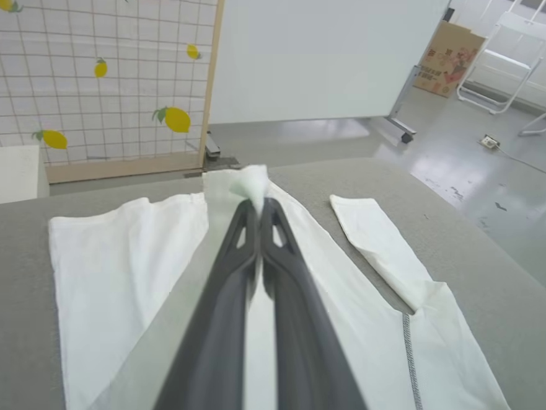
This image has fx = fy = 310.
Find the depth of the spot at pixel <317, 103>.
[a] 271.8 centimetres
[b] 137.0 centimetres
[b]
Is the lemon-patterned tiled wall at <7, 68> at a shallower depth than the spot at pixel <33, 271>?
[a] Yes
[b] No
[b]
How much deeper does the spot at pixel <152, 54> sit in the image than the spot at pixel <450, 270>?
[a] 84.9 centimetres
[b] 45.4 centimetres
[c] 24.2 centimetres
[c]
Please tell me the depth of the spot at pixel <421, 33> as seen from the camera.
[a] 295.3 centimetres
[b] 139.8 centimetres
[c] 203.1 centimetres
[b]
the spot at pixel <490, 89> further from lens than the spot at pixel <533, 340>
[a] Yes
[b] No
[a]
